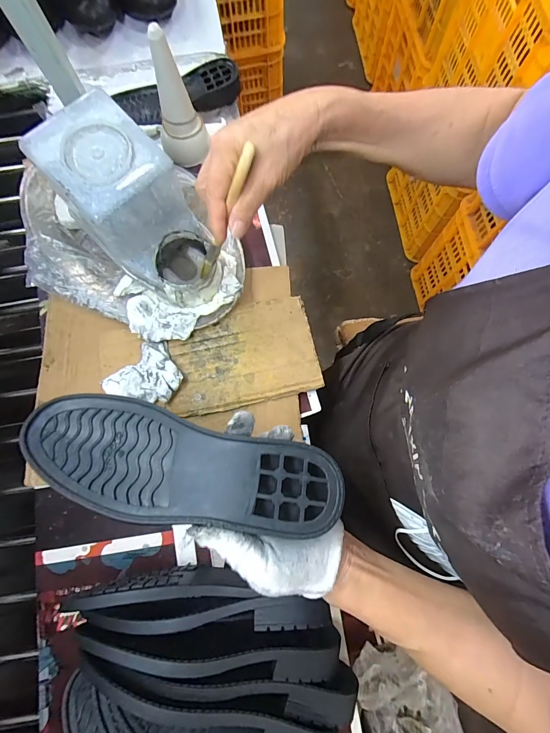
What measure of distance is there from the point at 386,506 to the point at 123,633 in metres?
0.275

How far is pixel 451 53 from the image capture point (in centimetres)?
88.9

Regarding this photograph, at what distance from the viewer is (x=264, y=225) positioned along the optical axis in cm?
46.3

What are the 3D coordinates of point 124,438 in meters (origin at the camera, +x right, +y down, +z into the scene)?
(-0.117, 0.057, 0.263)

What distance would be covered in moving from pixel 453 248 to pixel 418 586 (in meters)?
1.004

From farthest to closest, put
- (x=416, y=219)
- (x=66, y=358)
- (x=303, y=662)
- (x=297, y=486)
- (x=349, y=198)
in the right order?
(x=349, y=198) > (x=416, y=219) > (x=66, y=358) > (x=303, y=662) > (x=297, y=486)

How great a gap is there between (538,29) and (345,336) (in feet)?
2.229

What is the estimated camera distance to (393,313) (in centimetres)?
130.1

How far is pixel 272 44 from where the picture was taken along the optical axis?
1.067 m

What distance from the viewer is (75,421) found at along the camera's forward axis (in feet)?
0.878

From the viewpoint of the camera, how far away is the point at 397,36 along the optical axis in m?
1.217

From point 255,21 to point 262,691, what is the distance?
149.0 centimetres

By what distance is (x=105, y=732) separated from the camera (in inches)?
12.48

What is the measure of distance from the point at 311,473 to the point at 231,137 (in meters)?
0.269

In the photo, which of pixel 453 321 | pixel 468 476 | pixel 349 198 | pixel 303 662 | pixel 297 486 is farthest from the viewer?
pixel 349 198

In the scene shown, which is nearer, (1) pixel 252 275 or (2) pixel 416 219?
(1) pixel 252 275

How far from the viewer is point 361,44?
1.610m

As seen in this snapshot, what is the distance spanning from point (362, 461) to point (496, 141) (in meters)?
0.320

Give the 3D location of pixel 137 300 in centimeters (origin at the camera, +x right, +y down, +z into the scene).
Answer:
(-16.8, -8.0, 41.1)

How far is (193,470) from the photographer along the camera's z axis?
246mm

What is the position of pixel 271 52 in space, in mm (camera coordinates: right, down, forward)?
(-12, -1019, 1092)

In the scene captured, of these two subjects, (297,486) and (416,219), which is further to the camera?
(416,219)

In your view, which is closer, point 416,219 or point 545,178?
point 545,178
